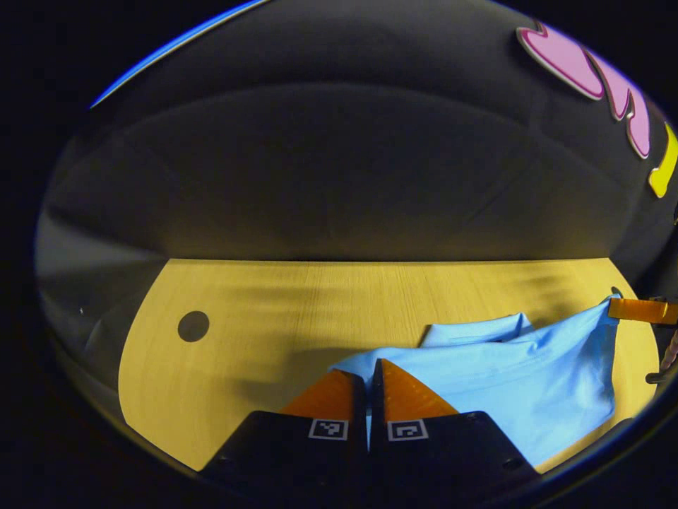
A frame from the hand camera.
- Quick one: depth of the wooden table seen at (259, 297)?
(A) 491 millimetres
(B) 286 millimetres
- B
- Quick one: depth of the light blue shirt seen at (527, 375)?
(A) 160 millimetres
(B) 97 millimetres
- A
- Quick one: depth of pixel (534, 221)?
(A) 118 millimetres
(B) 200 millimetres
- B
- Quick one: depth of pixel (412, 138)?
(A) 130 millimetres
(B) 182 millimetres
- A
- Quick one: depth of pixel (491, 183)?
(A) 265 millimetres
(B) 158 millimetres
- B
